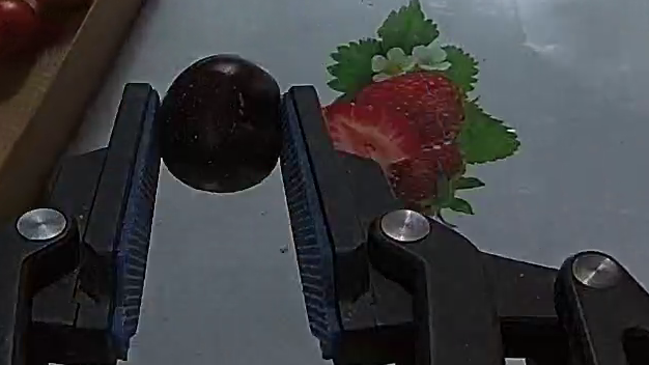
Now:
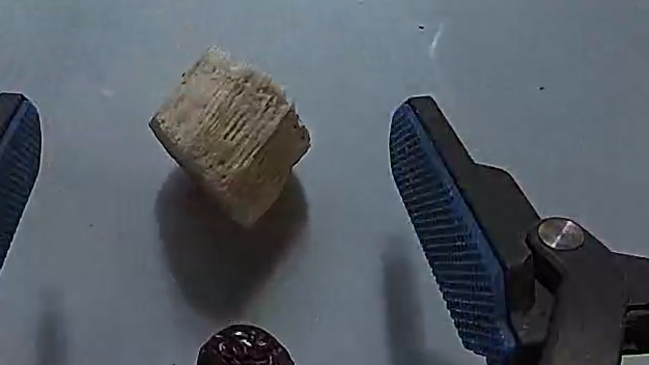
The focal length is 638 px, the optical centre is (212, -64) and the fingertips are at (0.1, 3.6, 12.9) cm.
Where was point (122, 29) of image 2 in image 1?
[624, 29]
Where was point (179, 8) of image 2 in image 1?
out of view
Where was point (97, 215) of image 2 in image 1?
[634, 142]
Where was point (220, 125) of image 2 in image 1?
out of view
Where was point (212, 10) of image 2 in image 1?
out of view
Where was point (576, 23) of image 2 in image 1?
out of view
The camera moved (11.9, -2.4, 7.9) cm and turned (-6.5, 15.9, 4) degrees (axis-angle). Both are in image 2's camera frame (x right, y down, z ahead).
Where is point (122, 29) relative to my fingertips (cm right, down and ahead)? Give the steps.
Match in image 1: (624, 29)
Lens distortion: too large to triangulate
Depth ≈ 16.6 cm
Right of the camera = (x - centre x) × depth / focal length = (122 - 212) × 16.6 / 638 = -2.3 cm
Down from the camera = (y - centre y) × depth / focal length = (29 - (-64)) × 16.6 / 638 = 2.4 cm
Offset = (right, down, depth) - fingertips = (-2.3, 2.4, 16.6) - (0.1, 3.6, 12.9) = (-2.4, -1.2, 3.7) cm
Is that point where the fingertips would close? no
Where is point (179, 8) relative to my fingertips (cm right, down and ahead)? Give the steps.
Match in image 1: out of view, so can't triangulate
Depth ≈ 16.7 cm
Right of the camera = (x - centre x) × depth / focal length = (179 - 212) × 16.7 / 638 = -0.9 cm
Down from the camera = (y - centre y) × depth / focal length = (8 - (-64)) × 16.7 / 638 = 1.9 cm
Offset = (right, down, depth) - fingertips = (-0.9, 1.9, 16.7) - (0.1, 3.6, 12.9) = (-1.0, -1.7, 3.8) cm
Is that point where the fingertips would close? no
